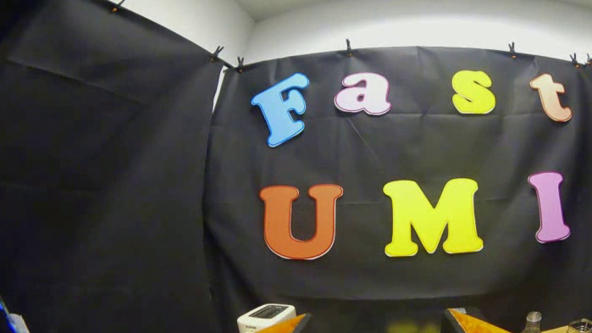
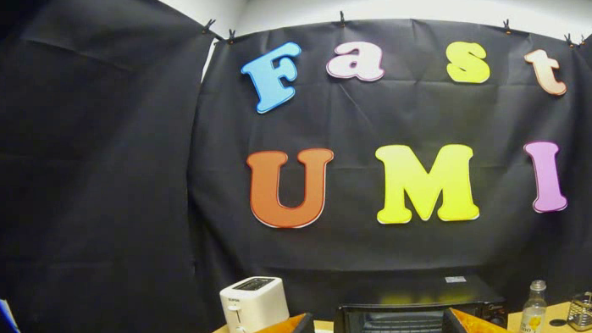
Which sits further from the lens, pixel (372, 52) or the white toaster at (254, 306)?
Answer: As for the white toaster at (254, 306) and pixel (372, 52), the farther away is pixel (372, 52).
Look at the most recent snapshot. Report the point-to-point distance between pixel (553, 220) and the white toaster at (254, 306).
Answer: Straight-line distance, pixel (553, 220) to the white toaster at (254, 306): 97.9 cm.
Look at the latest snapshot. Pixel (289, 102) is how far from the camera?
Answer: From the look of it, pixel (289, 102) is 95.9 cm from the camera.
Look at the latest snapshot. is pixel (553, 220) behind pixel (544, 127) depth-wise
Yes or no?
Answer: No.
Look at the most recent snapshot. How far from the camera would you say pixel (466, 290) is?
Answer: The depth of pixel (466, 290) is 40.3 cm.
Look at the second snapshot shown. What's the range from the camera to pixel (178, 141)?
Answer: Seen from the camera, pixel (178, 141) lies at a depth of 94.1 cm.
